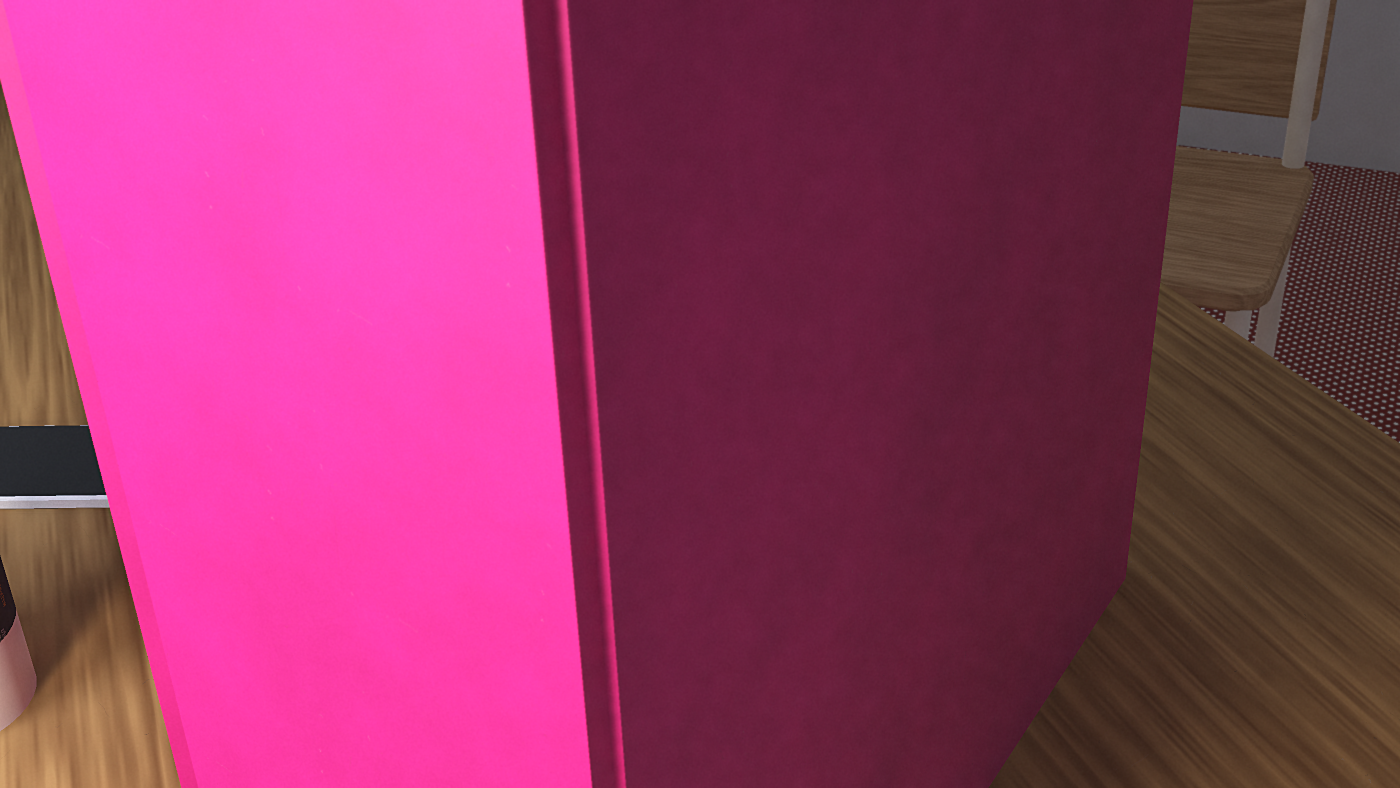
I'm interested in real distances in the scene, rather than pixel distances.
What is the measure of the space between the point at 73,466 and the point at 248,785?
0.480 meters

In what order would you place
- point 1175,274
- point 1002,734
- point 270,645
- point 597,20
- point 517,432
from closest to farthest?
point 597,20, point 517,432, point 270,645, point 1002,734, point 1175,274

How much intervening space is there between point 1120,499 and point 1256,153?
285.3 cm

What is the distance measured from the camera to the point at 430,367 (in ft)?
1.157

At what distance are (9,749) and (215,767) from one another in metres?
0.283

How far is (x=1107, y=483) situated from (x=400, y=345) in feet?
1.454

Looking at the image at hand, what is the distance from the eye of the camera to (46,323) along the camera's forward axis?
1.074 metres

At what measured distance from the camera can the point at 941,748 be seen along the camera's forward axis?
23.88 inches

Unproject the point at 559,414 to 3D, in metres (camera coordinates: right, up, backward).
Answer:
(-0.029, -0.004, -0.338)

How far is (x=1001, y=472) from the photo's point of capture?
589 millimetres

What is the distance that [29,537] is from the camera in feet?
2.814

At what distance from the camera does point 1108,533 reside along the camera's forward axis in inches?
29.32

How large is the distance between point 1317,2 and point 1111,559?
4.920ft

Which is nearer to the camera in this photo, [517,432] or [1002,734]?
[517,432]

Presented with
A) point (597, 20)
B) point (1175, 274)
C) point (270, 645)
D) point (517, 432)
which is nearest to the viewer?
point (597, 20)

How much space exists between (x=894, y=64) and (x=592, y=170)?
13.6cm

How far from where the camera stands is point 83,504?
0.877 meters

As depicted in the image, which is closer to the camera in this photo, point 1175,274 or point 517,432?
point 517,432

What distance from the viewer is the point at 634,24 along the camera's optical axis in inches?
12.64

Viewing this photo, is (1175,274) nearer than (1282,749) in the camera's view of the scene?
No

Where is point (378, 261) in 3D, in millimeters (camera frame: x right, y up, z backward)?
(-68, 28, -347)

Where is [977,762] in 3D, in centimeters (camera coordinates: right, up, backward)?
(11.0, -14.6, -65.2)

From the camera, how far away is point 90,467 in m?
0.900
